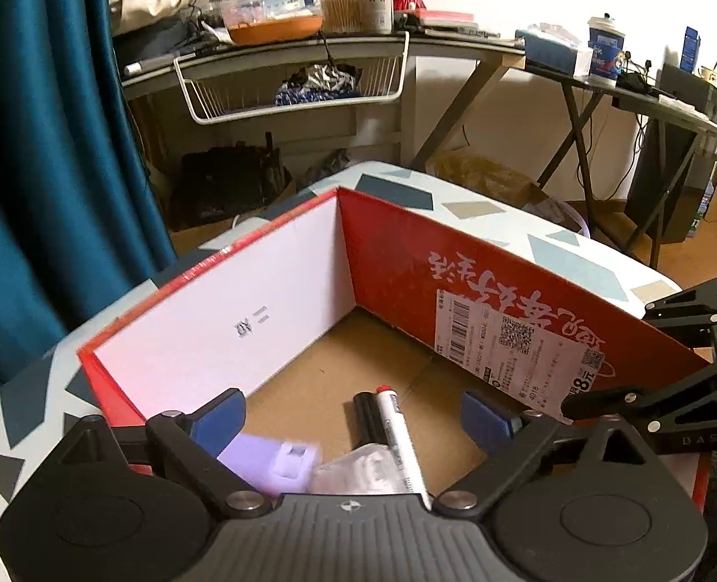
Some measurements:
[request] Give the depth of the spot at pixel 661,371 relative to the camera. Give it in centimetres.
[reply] 15.8
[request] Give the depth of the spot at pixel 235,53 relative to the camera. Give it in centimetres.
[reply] 42.3
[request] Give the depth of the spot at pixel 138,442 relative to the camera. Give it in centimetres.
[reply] 7.9
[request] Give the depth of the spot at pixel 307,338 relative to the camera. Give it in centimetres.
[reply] 29.9
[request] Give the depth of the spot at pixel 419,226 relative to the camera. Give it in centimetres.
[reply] 24.2
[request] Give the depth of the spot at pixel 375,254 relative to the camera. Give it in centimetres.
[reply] 28.5
